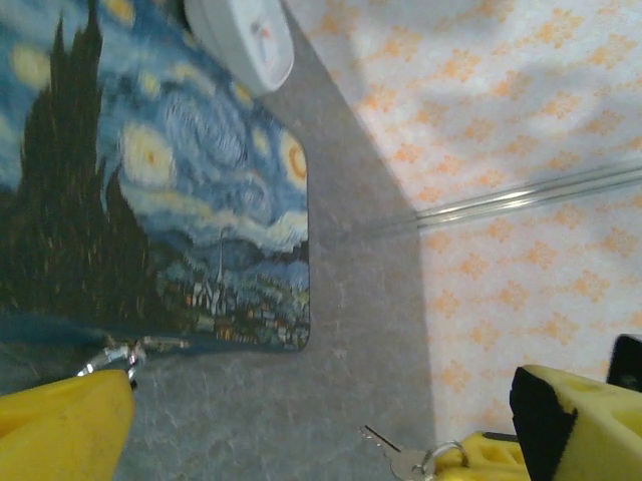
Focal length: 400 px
- What's the distance from my viewpoint to the point at (295, 98)? Roughly is fine. Say it as you would aloud.
- Forty-three centimetres.
- hey which is further back, the point at (442, 388) or the point at (321, 351)
- The point at (442, 388).
- what is the distance from camera to the point at (146, 28) minus the distance to the point at (538, 440)
Roughly is fine. Say it as you would aloud.
- Seven centimetres.
- how far away is the point at (74, 63) from the camera in this shot
Roughly is fine. Say it as you would aloud.
- Twelve centimetres.
- What depth would a depth sensor at the camera report for the point at (402, 438)? Roughly is fine. Say it as you would aloud.
- Fifty-two centimetres.
- Calculate the distance from the point at (146, 28) to the point at (442, 388). Roughly is fine. Say it as you would aloud.
- Seventy-four centimetres.
